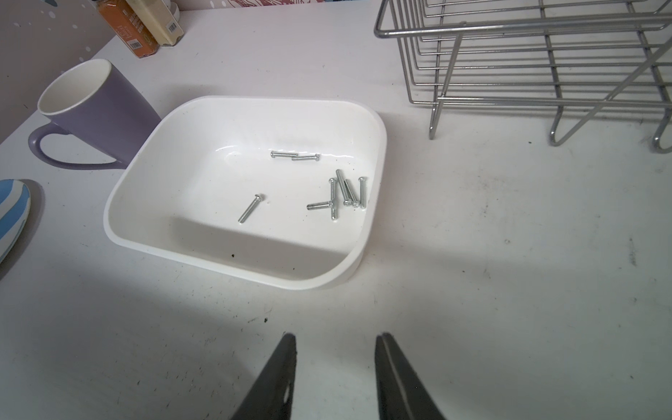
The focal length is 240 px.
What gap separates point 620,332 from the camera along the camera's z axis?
0.557 ft

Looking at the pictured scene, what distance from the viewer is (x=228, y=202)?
0.28m

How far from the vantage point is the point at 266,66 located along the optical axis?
0.39m

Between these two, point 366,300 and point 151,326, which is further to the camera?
point 151,326

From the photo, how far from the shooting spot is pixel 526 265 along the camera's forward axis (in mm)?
198

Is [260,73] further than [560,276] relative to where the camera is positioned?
Yes

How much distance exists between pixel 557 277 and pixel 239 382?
0.26 meters

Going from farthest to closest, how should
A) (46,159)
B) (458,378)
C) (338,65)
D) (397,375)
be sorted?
(338,65) > (46,159) > (458,378) > (397,375)

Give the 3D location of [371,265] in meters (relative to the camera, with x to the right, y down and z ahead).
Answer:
(0.032, 0.046, 0.219)

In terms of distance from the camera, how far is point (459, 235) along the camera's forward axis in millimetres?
217

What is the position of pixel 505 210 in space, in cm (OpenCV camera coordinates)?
(15.2, 0.0, 21.9)

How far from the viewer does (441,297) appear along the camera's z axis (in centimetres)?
19.9

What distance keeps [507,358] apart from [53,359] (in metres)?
0.40

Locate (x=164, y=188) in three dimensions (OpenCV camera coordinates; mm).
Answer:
(-189, -23, 266)

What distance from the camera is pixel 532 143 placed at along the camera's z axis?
9.59 inches

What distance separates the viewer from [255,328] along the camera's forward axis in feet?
0.70

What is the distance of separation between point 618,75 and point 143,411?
0.55m

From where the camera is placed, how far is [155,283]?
9.83 inches

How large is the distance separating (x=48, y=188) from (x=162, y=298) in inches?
11.43

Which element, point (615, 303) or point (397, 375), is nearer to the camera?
point (397, 375)

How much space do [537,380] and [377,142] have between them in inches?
7.60

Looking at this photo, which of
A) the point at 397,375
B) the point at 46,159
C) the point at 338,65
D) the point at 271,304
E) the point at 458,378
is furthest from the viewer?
the point at 338,65

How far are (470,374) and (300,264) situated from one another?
152 millimetres
